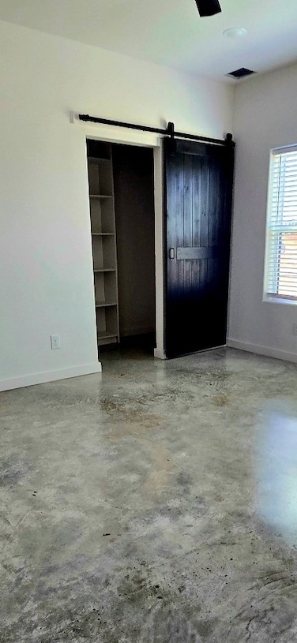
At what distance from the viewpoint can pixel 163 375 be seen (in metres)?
4.38

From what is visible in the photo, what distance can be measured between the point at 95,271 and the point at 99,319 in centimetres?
65

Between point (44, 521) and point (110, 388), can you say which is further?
point (110, 388)

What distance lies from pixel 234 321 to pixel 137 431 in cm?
279

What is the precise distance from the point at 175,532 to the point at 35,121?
11.4ft

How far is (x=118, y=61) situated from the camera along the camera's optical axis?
172 inches

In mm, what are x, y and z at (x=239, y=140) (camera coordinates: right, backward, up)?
(1048, -5253, 2017)

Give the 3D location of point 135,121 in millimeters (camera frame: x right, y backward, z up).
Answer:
(-110, -4517, 1883)

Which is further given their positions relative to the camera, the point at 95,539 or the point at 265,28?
the point at 265,28

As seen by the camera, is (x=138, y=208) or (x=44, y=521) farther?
(x=138, y=208)

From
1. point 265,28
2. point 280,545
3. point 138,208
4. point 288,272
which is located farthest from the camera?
point 138,208

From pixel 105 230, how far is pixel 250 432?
11.1 feet

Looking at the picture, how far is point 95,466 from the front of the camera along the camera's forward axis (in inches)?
102

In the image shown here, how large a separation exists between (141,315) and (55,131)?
2652 millimetres

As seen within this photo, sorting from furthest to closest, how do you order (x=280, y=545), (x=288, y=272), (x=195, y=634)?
(x=288, y=272)
(x=280, y=545)
(x=195, y=634)

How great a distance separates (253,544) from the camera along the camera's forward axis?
1.85m

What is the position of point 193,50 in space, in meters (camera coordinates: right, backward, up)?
(0.41, -4.19, 2.36)

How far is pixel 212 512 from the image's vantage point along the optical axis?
209 cm

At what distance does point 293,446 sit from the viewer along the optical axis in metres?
2.76

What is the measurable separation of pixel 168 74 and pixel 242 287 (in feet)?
7.64

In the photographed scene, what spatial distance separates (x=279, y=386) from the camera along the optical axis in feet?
13.0

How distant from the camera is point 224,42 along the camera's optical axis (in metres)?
4.00

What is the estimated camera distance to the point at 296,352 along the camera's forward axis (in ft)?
15.5
